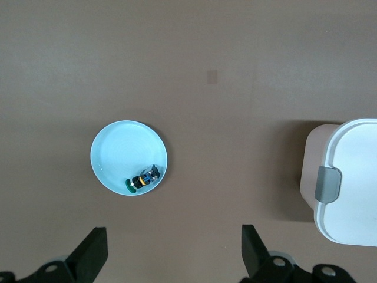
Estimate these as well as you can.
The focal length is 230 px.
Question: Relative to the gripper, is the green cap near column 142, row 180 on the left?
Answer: yes

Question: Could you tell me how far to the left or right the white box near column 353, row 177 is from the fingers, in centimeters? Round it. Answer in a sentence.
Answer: For the fingers to line up with the white box near column 353, row 177, the hand should shift 29cm right.

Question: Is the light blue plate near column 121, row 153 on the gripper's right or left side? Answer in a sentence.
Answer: To grasp the light blue plate near column 121, row 153, the jaws have to slide left.

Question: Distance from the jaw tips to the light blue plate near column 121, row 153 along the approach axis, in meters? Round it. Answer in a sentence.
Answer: The along-axis distance from the fingertips to the light blue plate near column 121, row 153 works out to 0.39m.

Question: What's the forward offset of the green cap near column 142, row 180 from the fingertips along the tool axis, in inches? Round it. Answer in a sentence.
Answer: The axial distance from the jaws to the green cap near column 142, row 180 is 14in.

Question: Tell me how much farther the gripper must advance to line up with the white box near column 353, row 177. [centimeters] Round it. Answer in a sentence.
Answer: To be level with the white box near column 353, row 177, the gripper must still advance 22cm.

